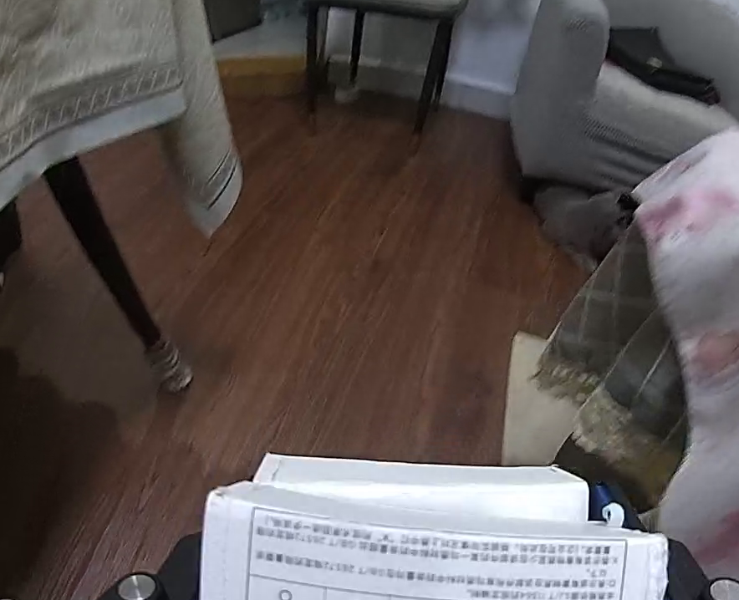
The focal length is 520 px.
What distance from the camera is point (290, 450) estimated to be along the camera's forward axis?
68.1cm

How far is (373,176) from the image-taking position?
4.130ft

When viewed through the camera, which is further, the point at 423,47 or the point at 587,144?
the point at 423,47

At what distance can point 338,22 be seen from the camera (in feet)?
5.320

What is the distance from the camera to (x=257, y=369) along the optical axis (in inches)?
30.78

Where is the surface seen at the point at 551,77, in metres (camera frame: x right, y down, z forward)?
(0.378, -0.494, 0.993)

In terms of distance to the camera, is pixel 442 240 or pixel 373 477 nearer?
pixel 373 477

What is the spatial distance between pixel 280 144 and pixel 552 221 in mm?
755

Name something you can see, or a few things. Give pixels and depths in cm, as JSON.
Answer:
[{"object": "wooden floor", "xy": [310, 317], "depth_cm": 87.4}, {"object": "printed table", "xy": [431, 589], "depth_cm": 6.8}]

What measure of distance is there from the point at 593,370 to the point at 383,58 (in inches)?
62.68

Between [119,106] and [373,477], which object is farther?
[119,106]

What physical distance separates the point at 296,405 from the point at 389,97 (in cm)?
131.2

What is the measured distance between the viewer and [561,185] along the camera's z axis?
1.158m

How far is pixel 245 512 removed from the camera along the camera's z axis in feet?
0.245

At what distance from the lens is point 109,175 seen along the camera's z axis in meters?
1.213

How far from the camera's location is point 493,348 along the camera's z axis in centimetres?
85.2

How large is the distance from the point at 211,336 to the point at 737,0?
180.5cm

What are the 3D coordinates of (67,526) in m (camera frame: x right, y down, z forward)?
(-0.416, 0.285, 0.552)
